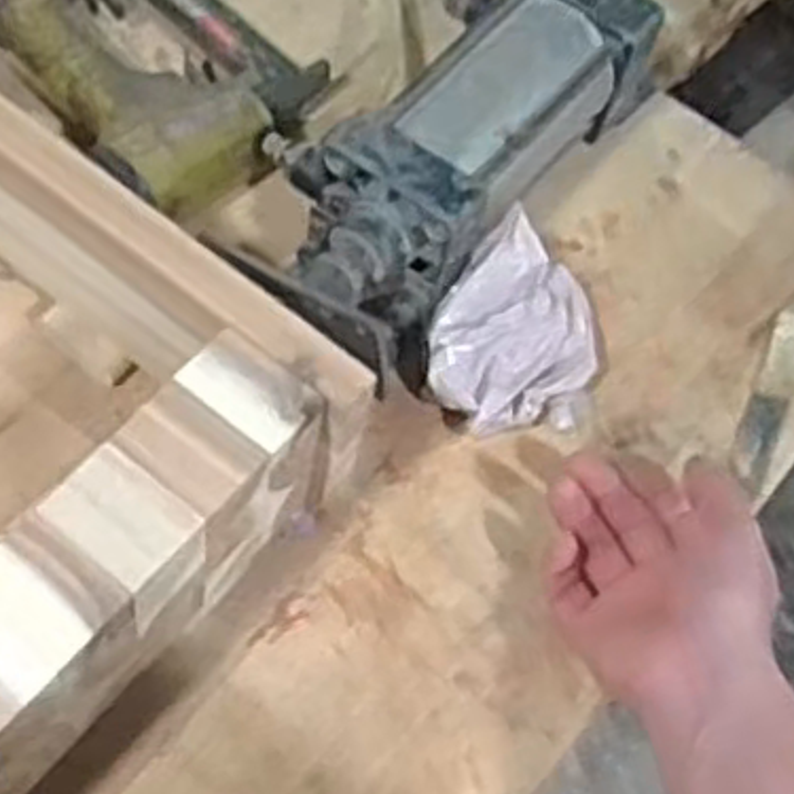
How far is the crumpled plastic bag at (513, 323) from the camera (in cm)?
62.7
